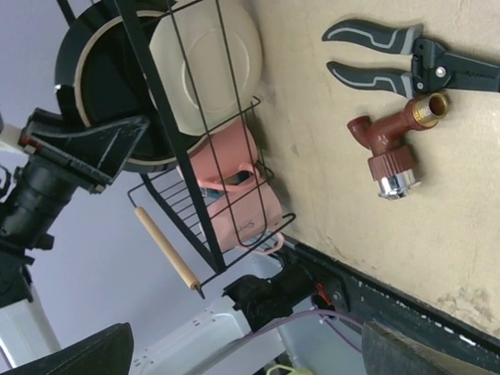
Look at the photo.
Give the depth of the dark plate at (100, 80) relative to the camera. No need to be exact. Don't use digits. forty-three centimetres
How far laterally do the gripper fingers have to travel to be aligned with the dark plate at (100, 80)? No need to be exact. Don't use digits. fifteen centimetres to the left
